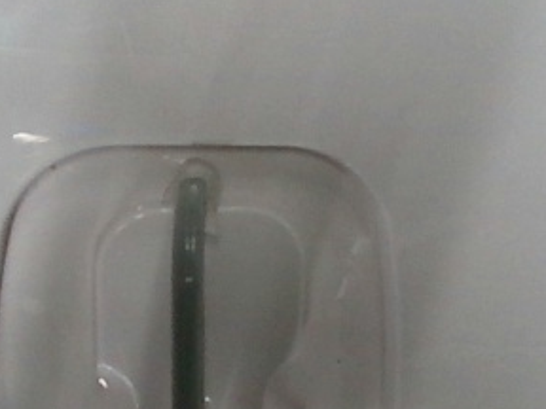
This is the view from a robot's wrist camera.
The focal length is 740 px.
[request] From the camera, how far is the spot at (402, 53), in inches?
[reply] roughly 7.0 inches
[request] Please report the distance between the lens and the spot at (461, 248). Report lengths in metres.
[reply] roughly 0.187 metres
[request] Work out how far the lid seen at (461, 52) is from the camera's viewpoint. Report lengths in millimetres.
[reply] roughly 180 millimetres
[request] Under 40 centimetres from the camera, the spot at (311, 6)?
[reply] yes
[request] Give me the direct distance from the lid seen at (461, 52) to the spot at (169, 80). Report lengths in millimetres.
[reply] roughly 70 millimetres
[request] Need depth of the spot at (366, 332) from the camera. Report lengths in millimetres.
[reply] roughly 187 millimetres
